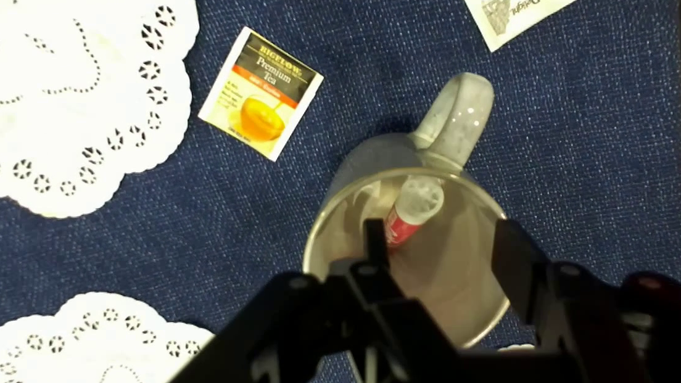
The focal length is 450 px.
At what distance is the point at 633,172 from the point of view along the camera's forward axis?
0.29 meters

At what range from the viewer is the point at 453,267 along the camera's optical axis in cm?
21.9

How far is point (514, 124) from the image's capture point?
11.33 inches

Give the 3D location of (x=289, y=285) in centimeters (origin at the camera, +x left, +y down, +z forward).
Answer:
(1.3, 2.4, 11.6)

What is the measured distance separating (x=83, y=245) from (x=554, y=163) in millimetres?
329

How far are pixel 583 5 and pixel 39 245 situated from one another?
1.287 ft

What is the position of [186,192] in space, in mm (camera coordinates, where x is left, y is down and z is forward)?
(104, 0, 309)

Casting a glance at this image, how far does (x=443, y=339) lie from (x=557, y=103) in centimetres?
24.1

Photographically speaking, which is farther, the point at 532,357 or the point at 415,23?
the point at 415,23

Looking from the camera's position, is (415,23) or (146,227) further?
(146,227)

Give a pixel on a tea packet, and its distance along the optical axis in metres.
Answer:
(260,95), 0.287 metres

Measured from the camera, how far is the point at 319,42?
277 mm

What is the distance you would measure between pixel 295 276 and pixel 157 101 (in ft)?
0.70

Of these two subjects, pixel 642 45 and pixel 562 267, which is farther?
pixel 642 45

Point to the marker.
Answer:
(403, 220)

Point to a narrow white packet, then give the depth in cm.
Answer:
(519, 8), 26.7 cm

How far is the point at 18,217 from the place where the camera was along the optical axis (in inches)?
12.66

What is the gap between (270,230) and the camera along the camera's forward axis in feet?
1.03

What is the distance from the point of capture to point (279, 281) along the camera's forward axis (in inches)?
4.68

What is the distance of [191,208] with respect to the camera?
0.31 m
